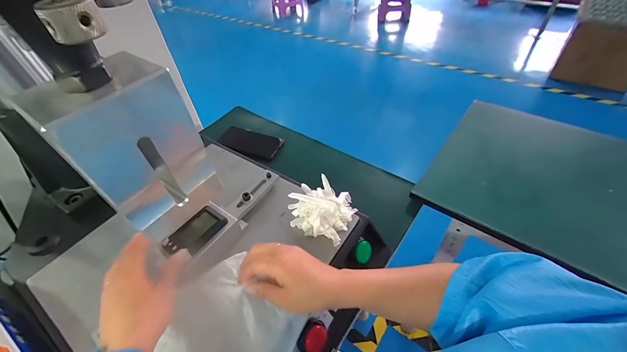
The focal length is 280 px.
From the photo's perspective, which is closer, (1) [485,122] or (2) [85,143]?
(2) [85,143]

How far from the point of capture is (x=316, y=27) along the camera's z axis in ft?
8.331

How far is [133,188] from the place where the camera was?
0.857ft

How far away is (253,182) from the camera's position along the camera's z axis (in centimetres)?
48.6

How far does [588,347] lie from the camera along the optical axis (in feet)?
0.602

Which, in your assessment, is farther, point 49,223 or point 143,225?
point 49,223

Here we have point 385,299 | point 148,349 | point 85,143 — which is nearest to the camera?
point 85,143

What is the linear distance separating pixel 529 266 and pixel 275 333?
289 millimetres

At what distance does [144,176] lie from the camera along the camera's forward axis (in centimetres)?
26.4

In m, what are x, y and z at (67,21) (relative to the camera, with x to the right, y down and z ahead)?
(-0.141, -0.089, 0.160)

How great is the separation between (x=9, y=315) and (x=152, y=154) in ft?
1.222

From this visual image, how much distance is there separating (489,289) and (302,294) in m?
0.193

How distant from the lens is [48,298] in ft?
1.249

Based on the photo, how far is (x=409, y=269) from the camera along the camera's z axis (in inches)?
13.97

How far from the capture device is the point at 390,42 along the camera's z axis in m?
2.461

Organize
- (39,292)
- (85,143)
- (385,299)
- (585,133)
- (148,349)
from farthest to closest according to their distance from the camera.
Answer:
(585,133)
(39,292)
(385,299)
(148,349)
(85,143)

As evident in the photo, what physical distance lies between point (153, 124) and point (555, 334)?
358 mm

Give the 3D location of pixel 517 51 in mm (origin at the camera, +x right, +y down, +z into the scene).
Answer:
(1580, -969, 2168)

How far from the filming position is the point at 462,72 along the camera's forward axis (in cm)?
184.2

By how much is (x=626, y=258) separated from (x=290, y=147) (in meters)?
0.797

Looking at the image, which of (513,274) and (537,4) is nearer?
(513,274)

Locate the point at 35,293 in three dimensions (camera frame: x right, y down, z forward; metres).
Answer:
(-0.387, 0.164, 0.389)

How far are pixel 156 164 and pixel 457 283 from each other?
354 millimetres
